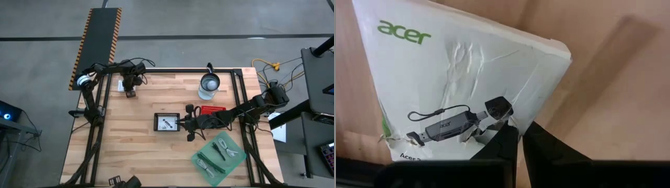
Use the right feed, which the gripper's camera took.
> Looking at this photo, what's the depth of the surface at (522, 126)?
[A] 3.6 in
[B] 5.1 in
A
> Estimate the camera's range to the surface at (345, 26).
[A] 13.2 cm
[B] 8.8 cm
B
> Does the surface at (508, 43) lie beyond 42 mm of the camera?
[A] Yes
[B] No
A
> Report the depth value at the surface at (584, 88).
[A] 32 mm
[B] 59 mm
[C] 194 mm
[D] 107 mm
D
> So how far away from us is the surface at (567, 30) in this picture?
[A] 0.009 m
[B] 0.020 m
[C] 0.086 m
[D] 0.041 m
C
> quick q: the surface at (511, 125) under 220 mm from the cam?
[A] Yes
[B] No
A
